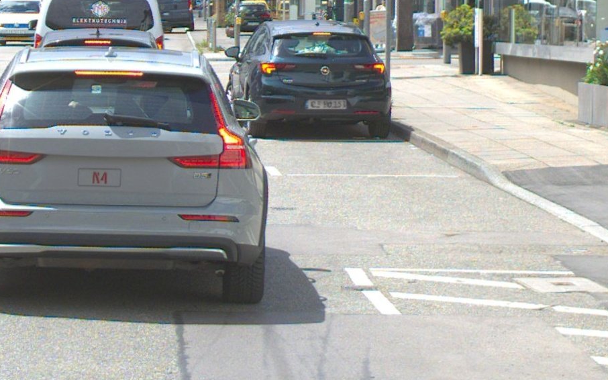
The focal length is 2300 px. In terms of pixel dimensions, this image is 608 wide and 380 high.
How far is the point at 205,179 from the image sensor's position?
1268cm

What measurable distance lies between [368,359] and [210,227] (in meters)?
1.56

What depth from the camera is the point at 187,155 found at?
41.5ft

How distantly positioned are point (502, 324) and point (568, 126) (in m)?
16.1

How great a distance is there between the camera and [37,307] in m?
13.2

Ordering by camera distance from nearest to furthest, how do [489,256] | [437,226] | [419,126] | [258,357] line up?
[258,357] < [489,256] < [437,226] < [419,126]

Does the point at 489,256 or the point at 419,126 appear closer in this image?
the point at 489,256

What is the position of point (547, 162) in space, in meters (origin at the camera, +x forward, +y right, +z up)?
(23.78, 2.49, 0.28)

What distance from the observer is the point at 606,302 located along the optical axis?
47.0 ft

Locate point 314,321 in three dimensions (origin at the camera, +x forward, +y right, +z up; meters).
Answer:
(13.06, 0.06, -0.73)

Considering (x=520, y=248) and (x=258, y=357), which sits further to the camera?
(x=520, y=248)

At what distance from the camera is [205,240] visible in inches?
495

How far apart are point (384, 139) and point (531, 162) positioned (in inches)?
199

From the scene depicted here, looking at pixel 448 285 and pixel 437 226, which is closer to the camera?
pixel 448 285

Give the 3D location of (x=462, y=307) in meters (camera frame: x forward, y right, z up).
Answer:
(13.86, 0.94, -0.70)

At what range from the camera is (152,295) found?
1402 centimetres

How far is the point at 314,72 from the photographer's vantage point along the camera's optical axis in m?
28.4

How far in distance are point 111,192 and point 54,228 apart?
366mm

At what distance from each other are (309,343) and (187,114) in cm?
250

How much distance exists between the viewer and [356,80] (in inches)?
1122

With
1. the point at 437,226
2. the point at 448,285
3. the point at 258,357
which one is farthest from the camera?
the point at 437,226

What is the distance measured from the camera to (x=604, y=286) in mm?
15002

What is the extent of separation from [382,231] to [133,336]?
640 cm
